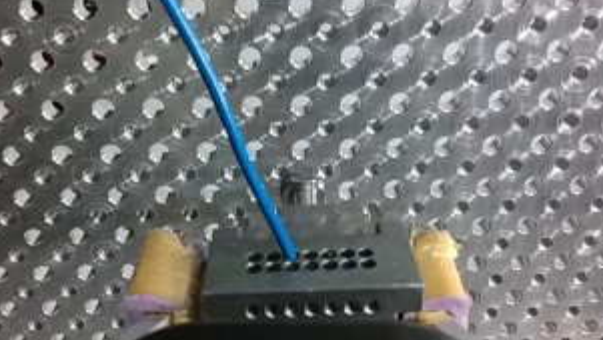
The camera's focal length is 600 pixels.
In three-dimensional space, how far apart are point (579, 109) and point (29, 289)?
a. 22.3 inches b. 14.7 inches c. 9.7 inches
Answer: c. 9.7 inches
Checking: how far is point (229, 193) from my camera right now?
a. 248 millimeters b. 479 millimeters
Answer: a. 248 millimeters
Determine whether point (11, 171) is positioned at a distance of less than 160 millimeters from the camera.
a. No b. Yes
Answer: a. No
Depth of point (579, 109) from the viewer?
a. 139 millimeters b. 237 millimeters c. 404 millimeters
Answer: b. 237 millimeters
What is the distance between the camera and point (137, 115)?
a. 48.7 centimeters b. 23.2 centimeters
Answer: b. 23.2 centimeters
